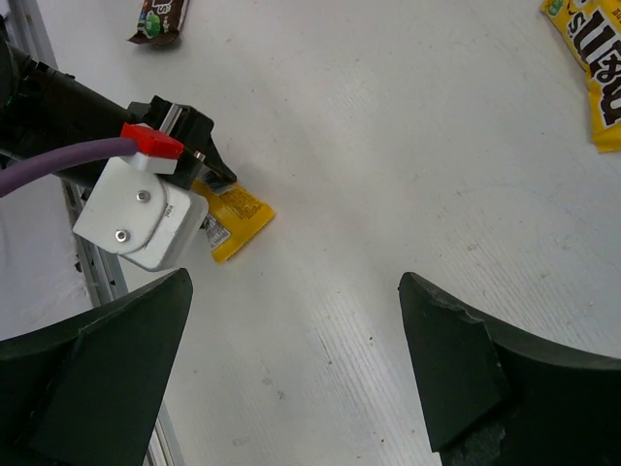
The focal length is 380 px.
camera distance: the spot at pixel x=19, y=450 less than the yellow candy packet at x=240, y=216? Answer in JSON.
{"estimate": true}
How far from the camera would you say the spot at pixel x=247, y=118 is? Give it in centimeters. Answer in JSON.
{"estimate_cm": 34.8}
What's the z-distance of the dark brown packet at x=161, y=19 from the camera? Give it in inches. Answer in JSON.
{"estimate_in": 15.2}
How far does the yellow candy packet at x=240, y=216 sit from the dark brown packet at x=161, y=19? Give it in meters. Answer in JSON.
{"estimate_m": 0.238}
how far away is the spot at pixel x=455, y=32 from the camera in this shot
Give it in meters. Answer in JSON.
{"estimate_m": 0.292}
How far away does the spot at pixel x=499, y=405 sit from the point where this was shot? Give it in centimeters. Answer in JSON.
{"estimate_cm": 7.3}
